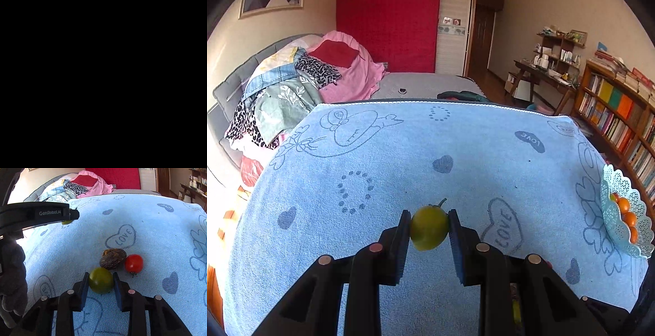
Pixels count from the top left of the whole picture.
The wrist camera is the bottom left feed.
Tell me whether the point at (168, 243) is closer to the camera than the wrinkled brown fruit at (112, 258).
No.
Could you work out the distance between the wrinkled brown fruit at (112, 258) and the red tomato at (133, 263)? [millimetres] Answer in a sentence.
Going straight from the wrinkled brown fruit at (112, 258) to the red tomato at (133, 263) covers 29 mm.
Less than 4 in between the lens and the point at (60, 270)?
No.
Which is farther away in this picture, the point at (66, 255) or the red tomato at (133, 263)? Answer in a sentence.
Of the point at (66, 255) and the red tomato at (133, 263), the one farther from the camera is the point at (66, 255).
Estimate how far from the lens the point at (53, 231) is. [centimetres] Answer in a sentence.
The point at (53, 231) appears at a camera distance of 25.5 cm.
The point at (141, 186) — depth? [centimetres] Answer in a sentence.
The depth of the point at (141, 186) is 217.3 cm.
